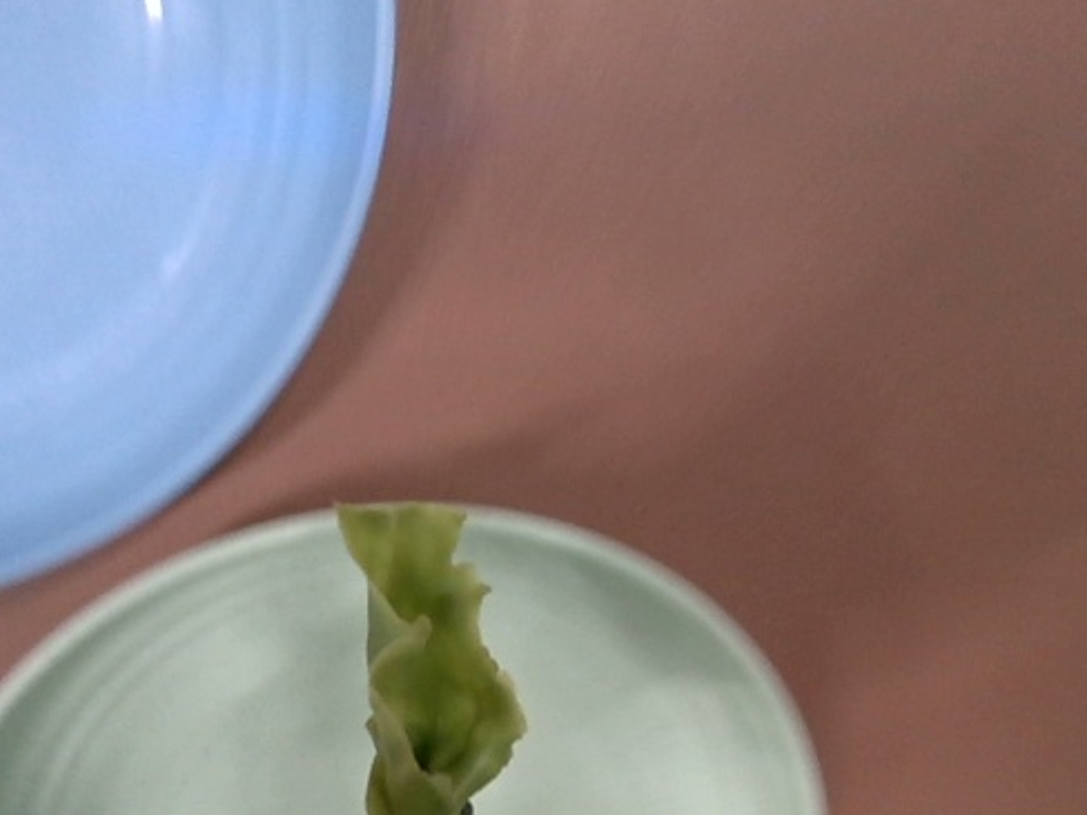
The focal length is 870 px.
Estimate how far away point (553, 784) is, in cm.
20.1
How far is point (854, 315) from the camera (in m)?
0.195
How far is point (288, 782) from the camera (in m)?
0.191
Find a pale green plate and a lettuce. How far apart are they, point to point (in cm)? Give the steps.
Pale green plate: at (698, 724), depth ≈ 20.4 cm
Lettuce: at (426, 698), depth ≈ 14.1 cm
Offset in the image plane ≈ 6.3 cm
Depth offset = 20.4 − 14.1 = 6.3 cm
Total distance = √(offset in the image plane² + depth offset²) = √(6.3² + 6.3²) = 8.9 cm
